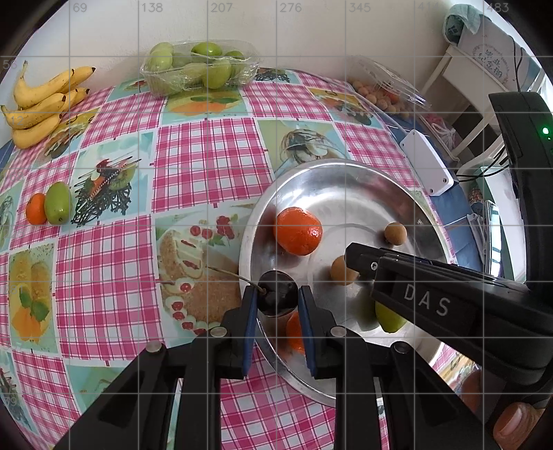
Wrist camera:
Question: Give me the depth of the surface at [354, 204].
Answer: In camera coordinates, the surface at [354, 204] has a depth of 223 mm.

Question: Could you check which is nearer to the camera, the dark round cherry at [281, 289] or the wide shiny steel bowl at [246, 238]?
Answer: In the comparison between the dark round cherry at [281, 289] and the wide shiny steel bowl at [246, 238], the closer to the camera is the dark round cherry.

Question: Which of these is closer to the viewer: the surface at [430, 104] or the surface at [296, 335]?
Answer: Between the surface at [296, 335] and the surface at [430, 104], the nearer to the camera turns out to be the surface at [296, 335].

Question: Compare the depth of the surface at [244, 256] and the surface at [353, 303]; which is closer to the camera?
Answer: Of the surface at [244, 256] and the surface at [353, 303], the shallower in depth is the surface at [244, 256].

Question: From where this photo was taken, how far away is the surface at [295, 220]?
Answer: Along the camera's viewing axis, the surface at [295, 220] is 162 mm out.

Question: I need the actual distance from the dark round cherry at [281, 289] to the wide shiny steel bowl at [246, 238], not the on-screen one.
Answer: The estimated distance from the wide shiny steel bowl at [246, 238] to the dark round cherry at [281, 289] is 49 mm.

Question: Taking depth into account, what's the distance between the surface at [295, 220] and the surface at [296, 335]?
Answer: The surface at [295, 220] and the surface at [296, 335] sit about 85 mm from each other.

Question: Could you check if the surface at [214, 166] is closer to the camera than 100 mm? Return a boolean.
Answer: False

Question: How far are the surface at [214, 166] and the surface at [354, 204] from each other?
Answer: Measured in 3D, the distance from the surface at [214, 166] to the surface at [354, 204] is 158 mm.

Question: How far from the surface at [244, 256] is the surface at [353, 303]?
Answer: The segment joining the surface at [353, 303] and the surface at [244, 256] has a length of 112 mm.

